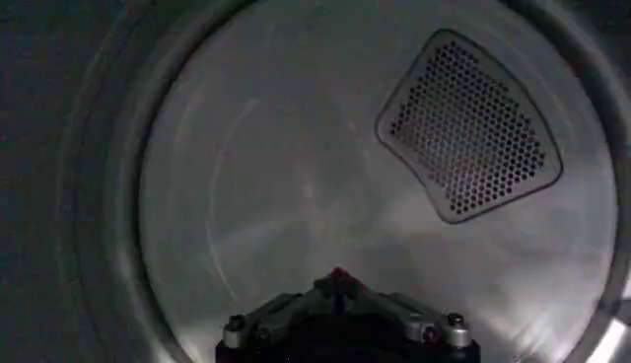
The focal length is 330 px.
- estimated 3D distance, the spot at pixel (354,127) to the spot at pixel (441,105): 6 cm.
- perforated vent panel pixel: (468,122)
